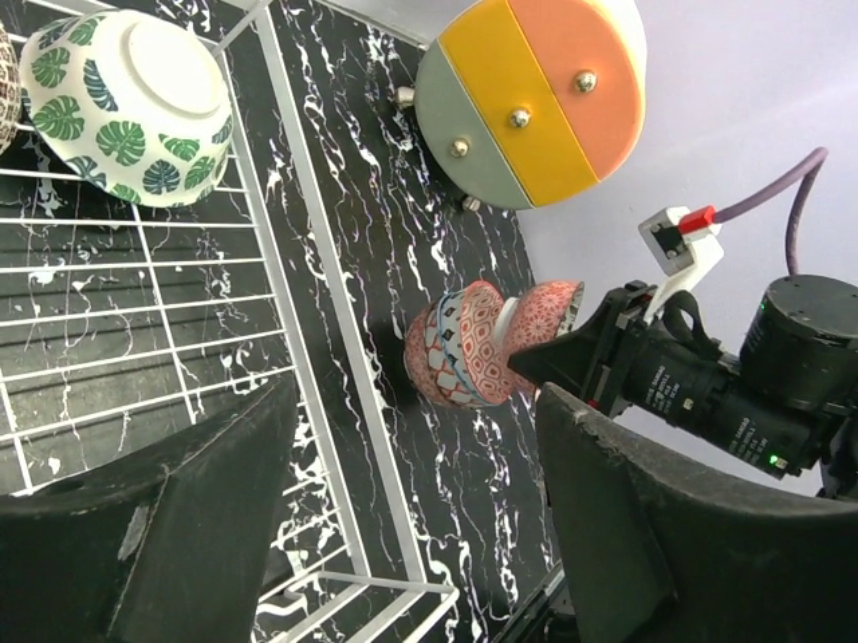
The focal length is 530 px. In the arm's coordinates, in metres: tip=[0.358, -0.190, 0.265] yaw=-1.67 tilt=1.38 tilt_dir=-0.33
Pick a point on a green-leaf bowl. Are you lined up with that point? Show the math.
Green-leaf bowl: pixel (126, 94)
Spot straight below the gripper: (79, 465)
Offset right in the picture ≈ -0.054 m (measured parallel to the ground, though from here the point appears right of the landing spot)
Offset up in the picture ≈ 0.176 m
Picture right, in the arm's axes = (cos(yaw), sin(yaw)) = (cos(-1.67), sin(-1.67)) = (-0.099, -0.995)
Picture up, in the arm's axes = (-sin(yaw), cos(yaw)) = (0.995, -0.099)
Move = offset right × picture right + offset up × picture up = -0.054 × (-0.099, -0.995) + 0.176 × (0.995, -0.099) = (0.180, 0.036) m
Target = tip + move = (0.358, -0.190) + (0.180, 0.036) = (0.538, -0.154) m
Length of the move = √(0.180² + 0.036²) = 0.184 m
Lined up (within 0.02 m)? 0.184 ≥ 0.02, so no
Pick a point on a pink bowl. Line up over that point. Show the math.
Pink bowl: pixel (546, 311)
Spot straight below the gripper: (79, 465)
Offset right in the picture ≈ 0.259 m
Offset up in the picture ≈ 0.141 m
Picture right, in the arm's axes = (cos(yaw), sin(yaw)) = (cos(-1.67), sin(-1.67)) = (-0.099, -0.995)
Picture up, in the arm's axes = (-sin(yaw), cos(yaw)) = (0.995, -0.099)
Move = offset right × picture right + offset up × picture up = 0.259 × (-0.099, -0.995) + 0.141 × (0.995, -0.099) = (0.115, -0.272) m
Target = tip + move = (0.358, -0.190) + (0.115, -0.272) = (0.473, -0.462) m
Length of the move = √(0.115² + (-0.272)²) = 0.295 m
Lined up to begin with (within 0.02 m)? 0.295 ≥ 0.02, so no
